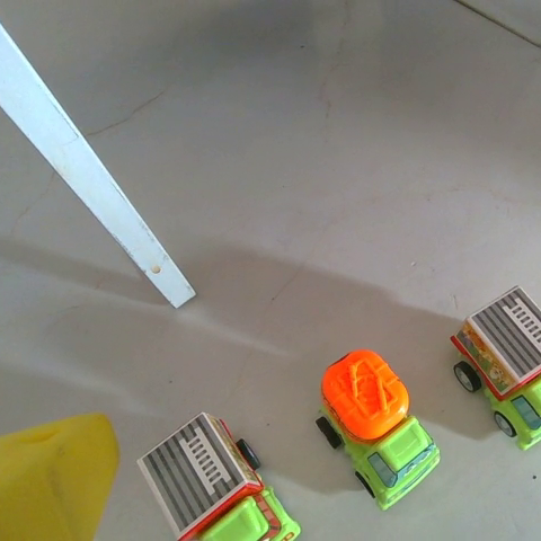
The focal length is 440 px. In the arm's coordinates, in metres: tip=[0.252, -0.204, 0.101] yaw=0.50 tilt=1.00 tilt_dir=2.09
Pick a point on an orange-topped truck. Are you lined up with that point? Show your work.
Orange-topped truck: at (375, 424)
Where the gripper would land, going straight down: (342, 483)
Error right in the picture ≈ 0.012 m
Error up in the picture ≈ 0.014 m
Picture right, in the arm's axes = (cos(yaw), sin(yaw)) = (cos(0.50), sin(0.50)) = (0.878, 0.479)
Picture up, in the arm's axes = (-sin(yaw), cos(yaw)) = (-0.479, 0.878)
Move = error right * picture right + error up * picture up = 0.012 * (0.878, 0.479) + 0.014 * (-0.479, 0.878) = (0.004, 0.018) m
Goal = tip + move = (0.252, -0.204) + (0.004, 0.018) = (0.256, -0.186) m
Distance to move = sqrt(0.004^2 + 0.018^2) = 0.018 m
Lined up (within 0.02 m)? 0.018 < 0.02, so yes
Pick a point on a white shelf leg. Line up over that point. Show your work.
White shelf leg: at (80, 168)
Where the gripper would land, going straight down: (342, 483)
Error right in the picture ≈ -0.076 m
Error up in the picture ≈ 0.074 m
Picture right, in the arm's axes = (cos(yaw), sin(yaw)) = (cos(0.50), sin(0.50)) = (0.878, 0.479)
Picture up, in the arm's axes = (-sin(yaw), cos(yaw)) = (-0.479, 0.878)
Move = error right * picture right + error up * picture up = -0.076 * (0.878, 0.479) + 0.074 * (-0.479, 0.878) = (-0.102, 0.029) m
Goal = tip + move = (0.252, -0.204) + (-0.102, 0.029) = (0.150, -0.175) m
Distance to move = sqrt((-0.102)^2 + 0.029^2) = 0.106 m
Lined up before moving (within 0.02 m)? 0.106 >= 0.02, so no
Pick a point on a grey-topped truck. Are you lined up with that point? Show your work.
Grey-topped truck: at (517, 360)
Where the gripper would land, going straight down: (342, 483)
Error right in the picture ≈ 0.062 m
Error up in the picture ≈ 0.034 m
Picture right, in the arm's axes = (cos(yaw), sin(yaw)) = (cos(0.50), sin(0.50)) = (0.878, 0.479)
Picture up, in the arm's axes = (-sin(yaw), cos(yaw)) = (-0.479, 0.878)
Move = error right * picture right + error up * picture up = 0.062 * (0.878, 0.479) + 0.034 * (-0.479, 0.878) = (0.038, 0.060) m
Goal = tip + move = (0.252, -0.204) + (0.038, 0.060) = (0.290, -0.144) m
Distance to move = sqrt(0.038^2 + 0.060^2) = 0.071 m
Lined up (within 0.02 m)? 0.071 >= 0.02, so no
